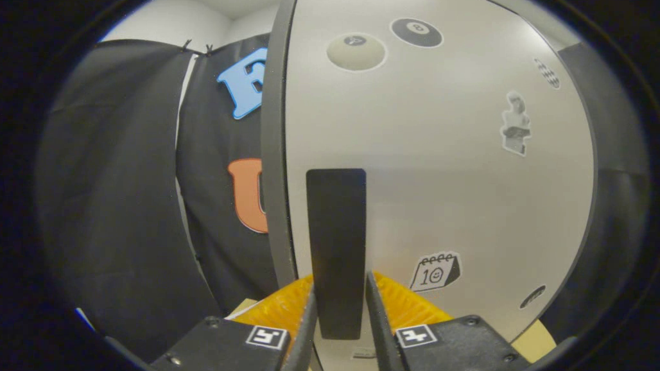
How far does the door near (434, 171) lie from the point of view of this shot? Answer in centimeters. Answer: about 12.8 centimeters
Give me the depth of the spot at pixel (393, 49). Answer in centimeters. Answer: about 12.2 centimeters
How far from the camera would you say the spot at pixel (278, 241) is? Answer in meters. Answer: about 0.144 meters
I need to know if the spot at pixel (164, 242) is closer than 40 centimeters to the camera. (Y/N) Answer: N
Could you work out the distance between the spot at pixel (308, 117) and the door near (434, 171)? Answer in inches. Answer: about 3.7 inches
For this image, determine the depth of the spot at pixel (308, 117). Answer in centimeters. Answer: about 13.2 centimeters
